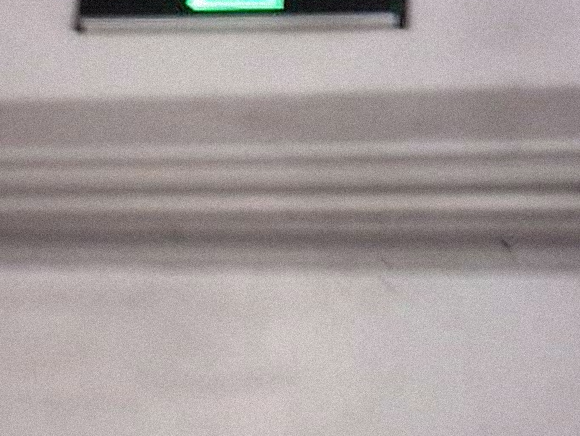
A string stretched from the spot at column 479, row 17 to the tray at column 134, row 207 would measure 249 mm.
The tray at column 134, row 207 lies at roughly 484 mm from the camera.
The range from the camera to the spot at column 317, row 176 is 469 mm.
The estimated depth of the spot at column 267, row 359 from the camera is 447 mm.
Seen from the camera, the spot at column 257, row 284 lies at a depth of 465 mm.
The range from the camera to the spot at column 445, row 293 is 454 mm.
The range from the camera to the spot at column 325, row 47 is 509 mm.
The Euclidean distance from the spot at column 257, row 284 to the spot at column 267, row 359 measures 46 mm.
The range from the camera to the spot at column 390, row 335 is 447 mm.
